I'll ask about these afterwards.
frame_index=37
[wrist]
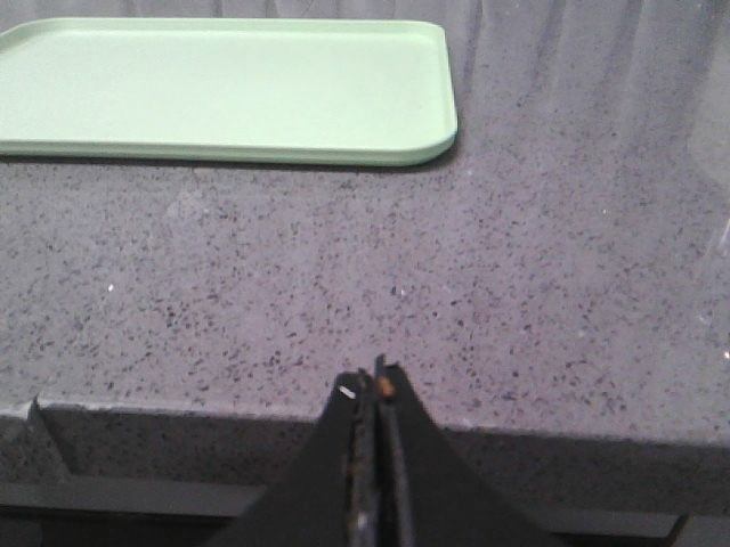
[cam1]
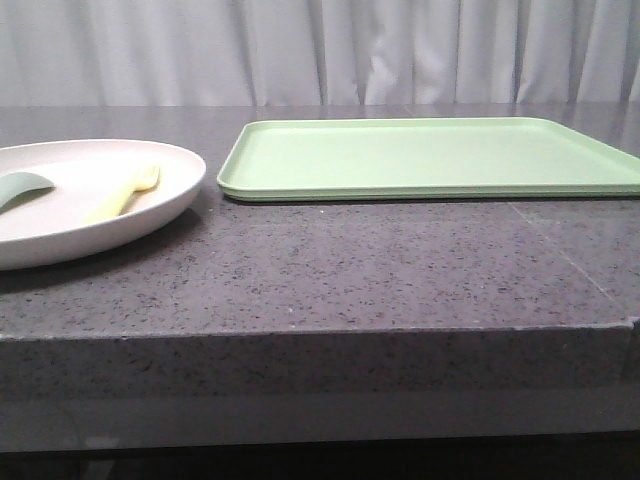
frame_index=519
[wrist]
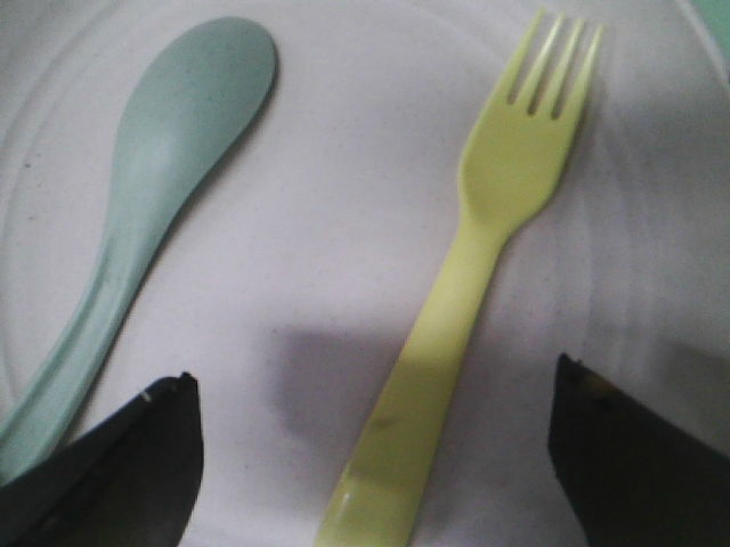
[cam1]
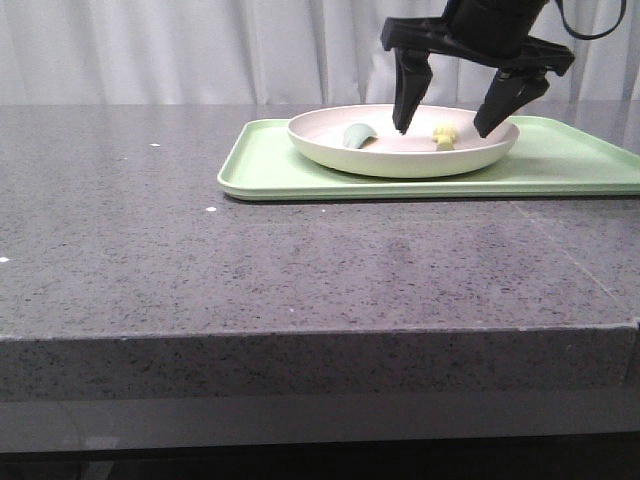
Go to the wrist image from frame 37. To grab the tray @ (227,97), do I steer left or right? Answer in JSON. {"result": "left"}
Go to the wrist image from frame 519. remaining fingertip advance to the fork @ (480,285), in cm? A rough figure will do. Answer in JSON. {"result_cm": 4}
